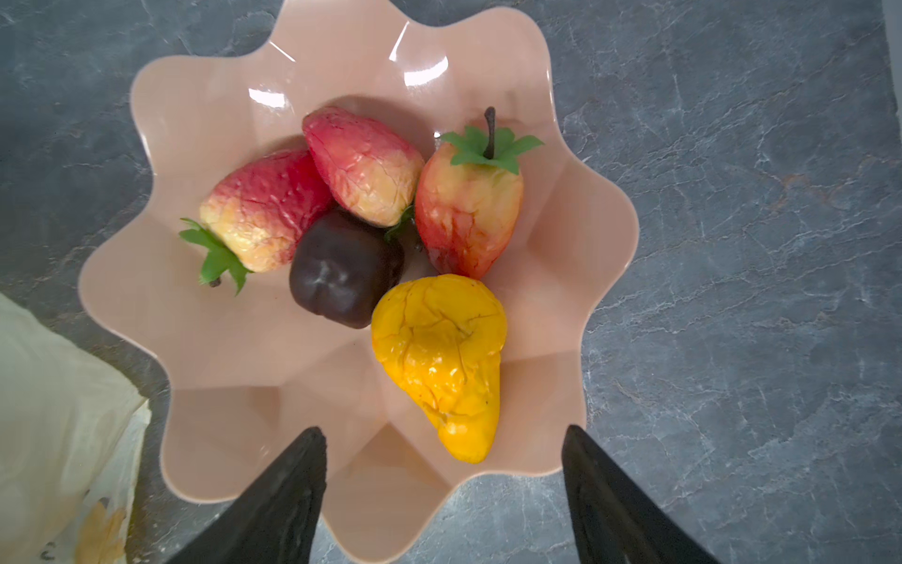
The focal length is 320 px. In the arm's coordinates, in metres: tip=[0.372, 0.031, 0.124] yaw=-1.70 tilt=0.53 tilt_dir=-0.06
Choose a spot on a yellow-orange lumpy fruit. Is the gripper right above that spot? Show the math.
Yellow-orange lumpy fruit: pixel (439, 356)
Spot straight below the gripper: (449, 403)
Error right in the picture ≈ -0.005 m
Error up in the picture ≈ 0.020 m
Picture right, in the arm's axes = (cos(yaw), sin(yaw)) = (cos(-1.70), sin(-1.70)) = (-0.129, -0.992)
Picture up, in the arm's axes = (-sin(yaw), cos(yaw)) = (0.992, -0.129)
Move = error right × picture right + error up × picture up = -0.005 × (-0.129, -0.992) + 0.020 × (0.992, -0.129) = (0.020, 0.002) m
Target = tip + move = (0.372, 0.031) + (0.020, 0.002) = (0.392, 0.033) m
Distance to move = √(0.020² + 0.002²) = 0.02010 m
Lined up (within 0.02 m)? 0.02010 ≥ 0.02, so no
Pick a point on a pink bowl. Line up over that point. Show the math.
Pink bowl: pixel (220, 366)
Spot straight below the gripper: (449, 403)
Error right in the picture ≈ -0.131 m
Error up in the picture ≈ 0.005 m
Picture right, in the arm's axes = (cos(yaw), sin(yaw)) = (cos(-1.70), sin(-1.70)) = (-0.129, -0.992)
Picture up, in the arm's axes = (-sin(yaw), cos(yaw)) = (0.992, -0.129)
Move = error right × picture right + error up × picture up = -0.131 × (-0.129, -0.992) + 0.005 × (0.992, -0.129) = (0.022, 0.129) m
Target = tip + move = (0.372, 0.031) + (0.022, 0.129) = (0.394, 0.160) m
Distance to move = √(0.022² + 0.129²) = 0.131 m
Lined up before the move (within 0.02 m)? 0.131 ≥ 0.02, so no
